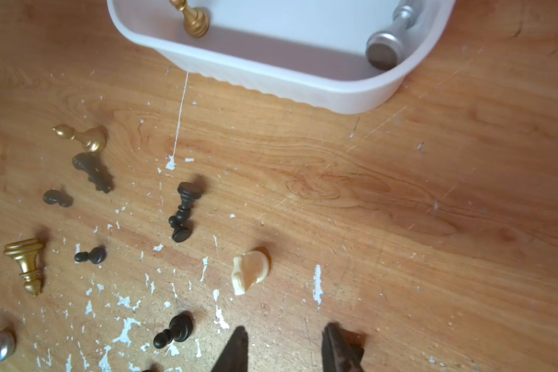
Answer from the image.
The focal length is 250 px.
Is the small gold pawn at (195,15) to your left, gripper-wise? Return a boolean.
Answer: true
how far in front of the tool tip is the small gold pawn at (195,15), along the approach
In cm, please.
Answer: 21.5 cm
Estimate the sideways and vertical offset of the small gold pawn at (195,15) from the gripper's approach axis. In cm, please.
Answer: left: 8.8 cm; up: 12.8 cm
